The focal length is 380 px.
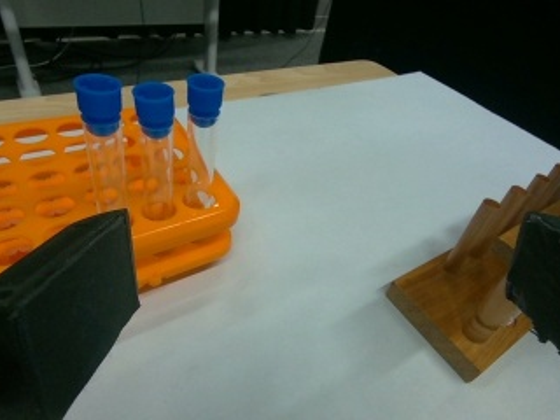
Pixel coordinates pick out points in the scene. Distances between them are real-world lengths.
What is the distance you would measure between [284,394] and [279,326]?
0.038 m

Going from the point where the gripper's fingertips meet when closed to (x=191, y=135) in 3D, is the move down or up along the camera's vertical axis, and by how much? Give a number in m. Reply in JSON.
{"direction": "up", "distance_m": 0.043}

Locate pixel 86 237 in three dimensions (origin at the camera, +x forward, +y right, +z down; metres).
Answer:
(0.072, -0.036, 0.005)

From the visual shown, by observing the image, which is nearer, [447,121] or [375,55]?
[447,121]

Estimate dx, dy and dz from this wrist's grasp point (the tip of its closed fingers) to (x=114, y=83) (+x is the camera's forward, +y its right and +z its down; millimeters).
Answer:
(31, -74, -56)

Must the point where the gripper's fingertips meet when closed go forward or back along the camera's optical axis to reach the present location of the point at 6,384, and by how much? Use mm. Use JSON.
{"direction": "back", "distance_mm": 57}

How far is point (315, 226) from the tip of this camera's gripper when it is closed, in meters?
0.169

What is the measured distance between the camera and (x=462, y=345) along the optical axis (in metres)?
0.207

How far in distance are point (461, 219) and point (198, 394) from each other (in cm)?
24.8

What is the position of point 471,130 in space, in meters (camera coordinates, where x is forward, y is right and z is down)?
(0.446, 0.227, -0.095)

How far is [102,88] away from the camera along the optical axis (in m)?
0.143

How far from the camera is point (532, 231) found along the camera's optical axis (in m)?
0.076

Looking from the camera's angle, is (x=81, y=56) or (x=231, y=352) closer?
(x=231, y=352)

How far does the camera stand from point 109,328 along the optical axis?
76mm

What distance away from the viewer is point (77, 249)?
6.8 cm

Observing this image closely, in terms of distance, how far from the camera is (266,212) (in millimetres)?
284

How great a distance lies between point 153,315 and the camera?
20.7 cm

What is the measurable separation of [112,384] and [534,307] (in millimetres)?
178

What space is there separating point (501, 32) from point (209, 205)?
0.990 meters

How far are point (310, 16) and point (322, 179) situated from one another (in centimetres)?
252.0

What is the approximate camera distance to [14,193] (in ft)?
0.638

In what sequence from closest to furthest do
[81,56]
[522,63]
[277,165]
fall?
1. [277,165]
2. [522,63]
3. [81,56]

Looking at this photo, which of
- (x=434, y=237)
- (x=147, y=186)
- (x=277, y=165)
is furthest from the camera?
(x=277, y=165)

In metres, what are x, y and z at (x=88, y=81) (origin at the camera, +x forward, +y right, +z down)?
(0.142, -0.072, -0.048)

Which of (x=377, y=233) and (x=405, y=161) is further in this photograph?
(x=405, y=161)

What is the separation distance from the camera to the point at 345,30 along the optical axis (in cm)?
141.4

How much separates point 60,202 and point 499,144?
441 mm
